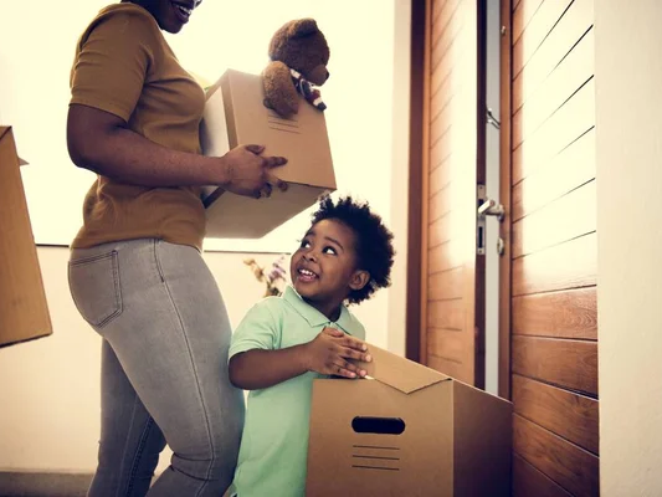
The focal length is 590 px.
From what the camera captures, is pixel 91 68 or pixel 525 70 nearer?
pixel 91 68

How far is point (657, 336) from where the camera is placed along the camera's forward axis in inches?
34.3

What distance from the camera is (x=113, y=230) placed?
3.14 ft

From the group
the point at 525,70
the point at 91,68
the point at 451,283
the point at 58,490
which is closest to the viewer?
the point at 91,68

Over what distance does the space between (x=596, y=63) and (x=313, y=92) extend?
1.75 feet

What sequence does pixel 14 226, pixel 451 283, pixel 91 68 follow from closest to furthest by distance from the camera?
pixel 14 226, pixel 91 68, pixel 451 283

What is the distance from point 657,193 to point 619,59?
0.25m

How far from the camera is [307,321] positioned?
1.25 meters

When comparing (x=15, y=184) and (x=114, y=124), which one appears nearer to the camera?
(x=15, y=184)

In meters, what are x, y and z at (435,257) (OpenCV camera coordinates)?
(0.40, 0.04, 2.27)

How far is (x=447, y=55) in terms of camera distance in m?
2.18

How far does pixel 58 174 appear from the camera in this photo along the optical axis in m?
2.51

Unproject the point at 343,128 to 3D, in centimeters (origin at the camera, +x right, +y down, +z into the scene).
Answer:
(6, -54, 268)

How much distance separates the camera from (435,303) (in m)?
2.25

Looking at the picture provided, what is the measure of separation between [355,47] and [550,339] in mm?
1868

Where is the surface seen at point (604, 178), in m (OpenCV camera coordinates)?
(0.45, -0.12, 0.99)

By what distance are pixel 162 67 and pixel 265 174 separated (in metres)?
0.25

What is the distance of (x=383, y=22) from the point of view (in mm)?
2699

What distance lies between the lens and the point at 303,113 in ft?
3.97

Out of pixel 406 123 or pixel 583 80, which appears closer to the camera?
pixel 583 80

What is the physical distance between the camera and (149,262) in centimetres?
94

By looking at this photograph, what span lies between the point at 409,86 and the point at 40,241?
172 cm

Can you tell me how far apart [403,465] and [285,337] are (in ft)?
1.20
